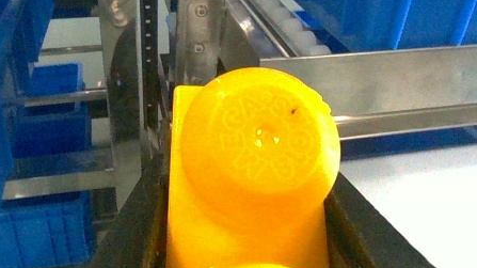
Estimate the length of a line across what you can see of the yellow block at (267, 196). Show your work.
Actual span ≈ 2.7 cm
Endpoints: (169, 193), (323, 199)
Apparent span = √((323 - 169)² + (199 - 193)²) = 154 px
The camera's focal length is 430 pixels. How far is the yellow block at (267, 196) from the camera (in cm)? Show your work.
Distance = focal length · actual span / apparent span = 430 · 2.7 / 154 = 7.5 cm
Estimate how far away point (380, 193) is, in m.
0.483
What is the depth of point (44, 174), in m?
0.560
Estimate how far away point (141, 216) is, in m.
0.071
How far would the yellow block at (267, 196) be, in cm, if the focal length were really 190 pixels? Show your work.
Distance = focal length · actual span / apparent span = 190 · 2.7 / 154 = 3.3 cm
